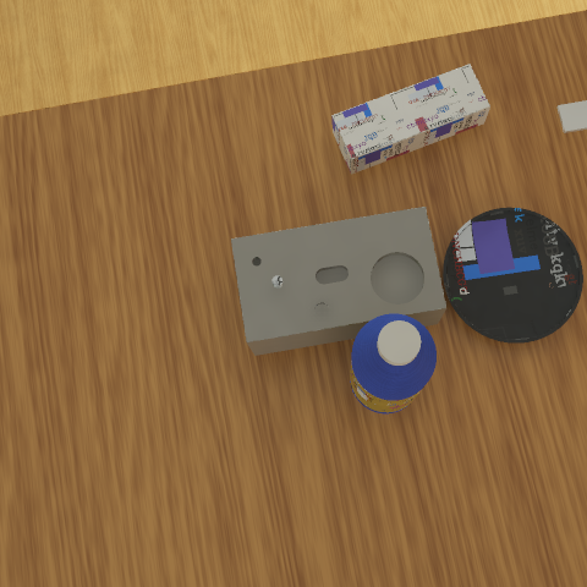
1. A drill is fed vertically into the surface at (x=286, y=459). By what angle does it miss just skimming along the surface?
90°
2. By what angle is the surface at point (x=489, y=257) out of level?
0°
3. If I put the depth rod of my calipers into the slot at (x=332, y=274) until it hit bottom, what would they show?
8 millimetres
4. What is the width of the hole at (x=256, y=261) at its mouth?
8 millimetres
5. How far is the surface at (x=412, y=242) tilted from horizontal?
0°
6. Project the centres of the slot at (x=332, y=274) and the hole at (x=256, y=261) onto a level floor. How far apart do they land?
67 millimetres
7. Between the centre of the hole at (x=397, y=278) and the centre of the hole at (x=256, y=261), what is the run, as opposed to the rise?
123 millimetres
